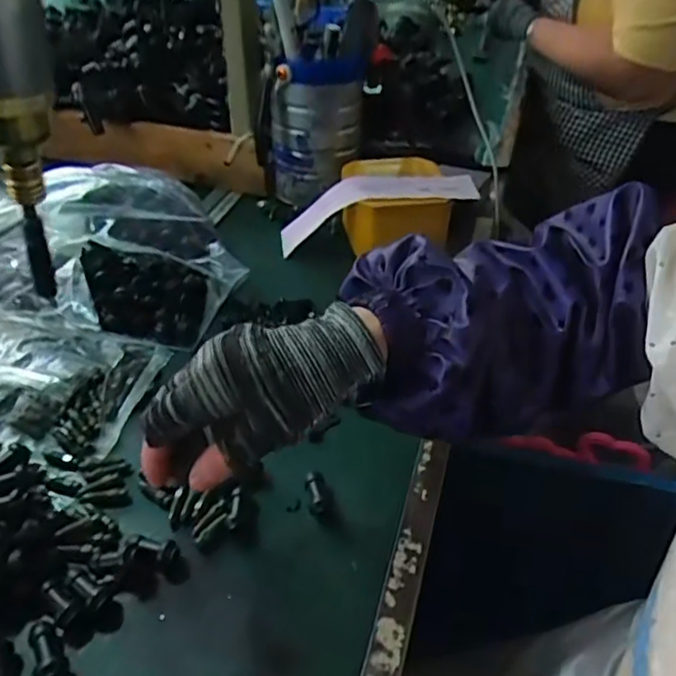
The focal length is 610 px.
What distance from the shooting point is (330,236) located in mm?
656

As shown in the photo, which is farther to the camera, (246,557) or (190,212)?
(190,212)

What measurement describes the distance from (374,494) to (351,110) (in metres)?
0.433

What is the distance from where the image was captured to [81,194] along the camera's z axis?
56.7 centimetres

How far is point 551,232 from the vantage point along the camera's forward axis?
34.4cm

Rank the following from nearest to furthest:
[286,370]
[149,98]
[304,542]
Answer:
1. [286,370]
2. [304,542]
3. [149,98]

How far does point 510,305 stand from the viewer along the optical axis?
324mm

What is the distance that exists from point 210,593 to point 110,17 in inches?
37.18

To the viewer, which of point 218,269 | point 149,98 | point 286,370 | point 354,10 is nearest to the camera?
point 286,370

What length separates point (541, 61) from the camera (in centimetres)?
113.3

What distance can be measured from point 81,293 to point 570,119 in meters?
0.955

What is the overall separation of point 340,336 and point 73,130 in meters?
0.640

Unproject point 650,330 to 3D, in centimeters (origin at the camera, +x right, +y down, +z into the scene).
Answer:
(16.2, -0.4, 31.7)

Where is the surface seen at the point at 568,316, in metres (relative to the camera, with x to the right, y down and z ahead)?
(0.123, -0.012, 0.326)

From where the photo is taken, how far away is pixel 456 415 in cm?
34.3

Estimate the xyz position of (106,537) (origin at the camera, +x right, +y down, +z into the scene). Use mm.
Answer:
(-143, 123, 377)

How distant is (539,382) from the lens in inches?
13.98

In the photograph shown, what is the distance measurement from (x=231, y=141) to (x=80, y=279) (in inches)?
10.85

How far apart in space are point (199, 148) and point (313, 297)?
0.273 meters

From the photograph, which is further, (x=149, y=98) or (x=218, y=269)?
(x=149, y=98)

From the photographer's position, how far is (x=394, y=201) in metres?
0.586

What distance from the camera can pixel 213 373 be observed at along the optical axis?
287 millimetres

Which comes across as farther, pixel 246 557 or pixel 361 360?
pixel 246 557
